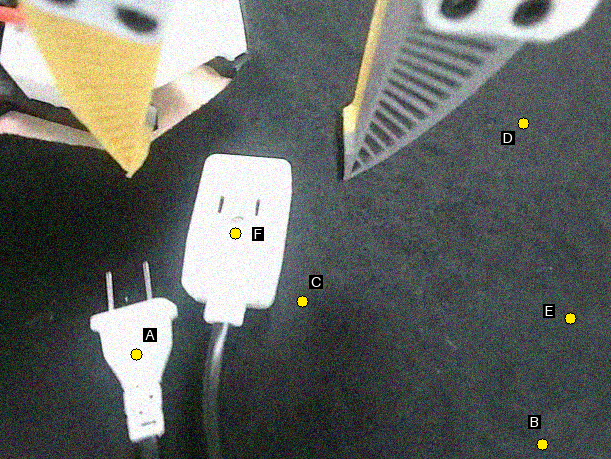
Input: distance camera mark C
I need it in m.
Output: 0.150
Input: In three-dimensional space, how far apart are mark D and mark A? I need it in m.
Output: 0.172
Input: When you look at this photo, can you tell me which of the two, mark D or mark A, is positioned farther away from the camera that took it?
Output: mark D
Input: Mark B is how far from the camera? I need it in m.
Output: 0.130
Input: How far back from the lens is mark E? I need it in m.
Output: 0.146
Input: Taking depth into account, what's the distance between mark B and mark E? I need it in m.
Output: 0.042
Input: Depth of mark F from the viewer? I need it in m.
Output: 0.143
